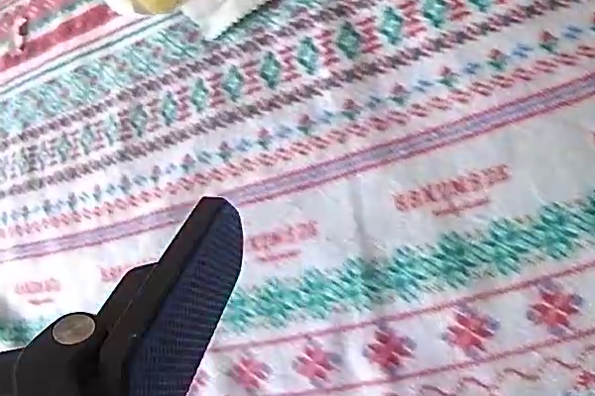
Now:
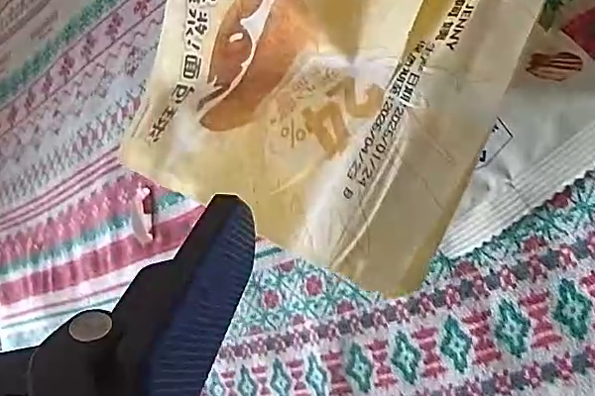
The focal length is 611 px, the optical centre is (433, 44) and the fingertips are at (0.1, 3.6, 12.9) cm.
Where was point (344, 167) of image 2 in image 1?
out of view
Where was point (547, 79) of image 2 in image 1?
out of view
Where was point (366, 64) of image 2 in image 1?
out of view
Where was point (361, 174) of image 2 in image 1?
out of view
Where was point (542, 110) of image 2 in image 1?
out of view
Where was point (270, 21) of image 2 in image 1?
out of view
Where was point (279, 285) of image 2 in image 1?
[100, 70]
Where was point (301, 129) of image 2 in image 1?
out of view
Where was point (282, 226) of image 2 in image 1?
out of view
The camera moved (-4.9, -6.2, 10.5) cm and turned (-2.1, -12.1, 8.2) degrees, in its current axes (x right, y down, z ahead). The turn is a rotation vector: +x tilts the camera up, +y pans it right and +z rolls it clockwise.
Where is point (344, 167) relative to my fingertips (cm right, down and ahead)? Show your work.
Same point in image 1: out of view, so can't triangulate
Estimated depth ≈ 13.7 cm
Right of the camera = (x - centre x) * depth / focal length = (344 - 433) * 13.7 / 611 = -2.0 cm
Down from the camera = (y - centre y) * depth / focal length = (167 - 44) * 13.7 / 611 = 2.8 cm
From the fingertips = (right, down, depth) - fingertips = (-2.0, 2.8, 13.7) - (0.1, 3.6, 12.9) = (-2.1, -0.8, 0.8) cm
Between the fingers? maybe
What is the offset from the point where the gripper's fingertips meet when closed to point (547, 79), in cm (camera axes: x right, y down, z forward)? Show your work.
Same point in image 1: out of view, so can't triangulate
Estimated depth ≈ 15.1 cm
Right of the camera = (x - centre x) * depth / focal length = (547 - 433) * 15.1 / 611 = 2.8 cm
Down from the camera = (y - centre y) * depth / focal length = (79 - 44) * 15.1 / 611 = 0.9 cm
From the fingertips = (right, down, depth) - fingertips = (2.8, 0.9, 15.1) - (0.1, 3.6, 12.9) = (2.7, -2.7, 2.2) cm
Between the fingers? no
